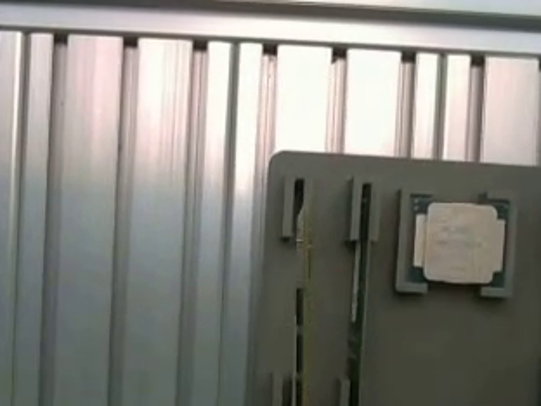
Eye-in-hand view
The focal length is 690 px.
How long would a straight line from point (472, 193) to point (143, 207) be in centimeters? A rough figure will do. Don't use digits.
nineteen centimetres

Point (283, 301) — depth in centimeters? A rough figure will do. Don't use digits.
thirty-eight centimetres

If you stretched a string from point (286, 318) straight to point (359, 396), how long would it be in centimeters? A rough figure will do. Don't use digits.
six centimetres

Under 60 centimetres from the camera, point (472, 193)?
yes

